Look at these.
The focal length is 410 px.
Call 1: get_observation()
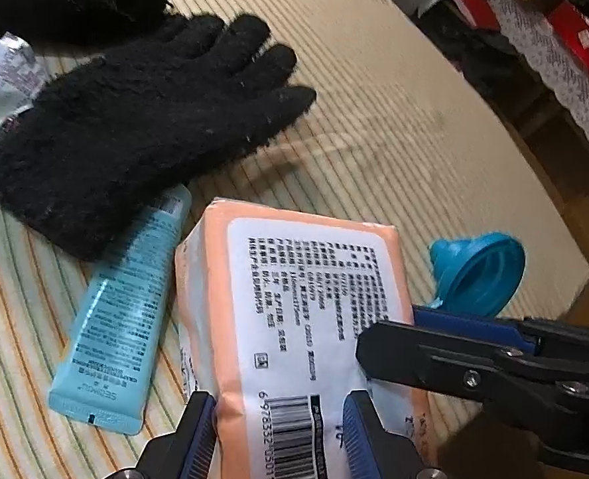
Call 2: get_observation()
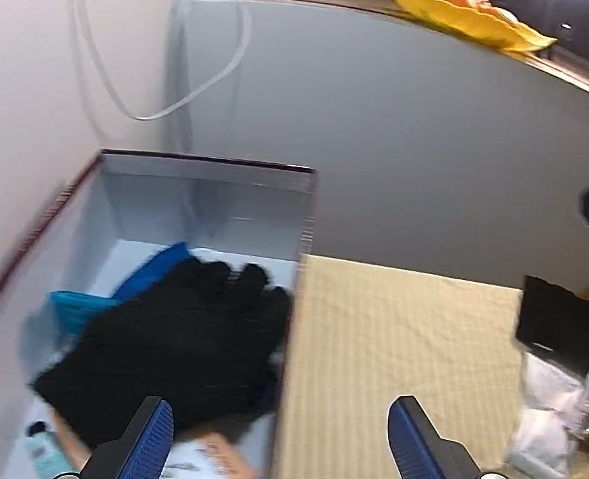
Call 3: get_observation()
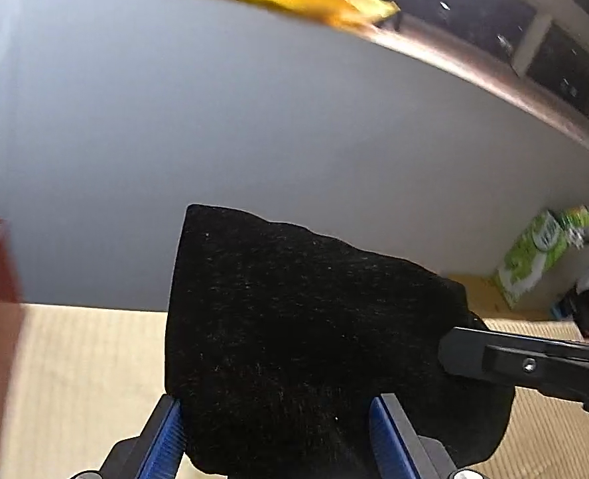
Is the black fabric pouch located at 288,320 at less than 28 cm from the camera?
Yes.
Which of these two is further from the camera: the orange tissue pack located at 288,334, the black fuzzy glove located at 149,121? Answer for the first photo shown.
black fuzzy glove
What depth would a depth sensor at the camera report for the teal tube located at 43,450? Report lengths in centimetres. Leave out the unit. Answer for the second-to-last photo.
19.6
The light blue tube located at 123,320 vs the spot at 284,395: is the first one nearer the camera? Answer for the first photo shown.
No.
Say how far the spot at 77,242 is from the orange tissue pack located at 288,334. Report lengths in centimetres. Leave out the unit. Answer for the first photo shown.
7.8
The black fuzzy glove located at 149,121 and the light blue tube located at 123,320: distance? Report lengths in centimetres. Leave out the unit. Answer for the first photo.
8.8
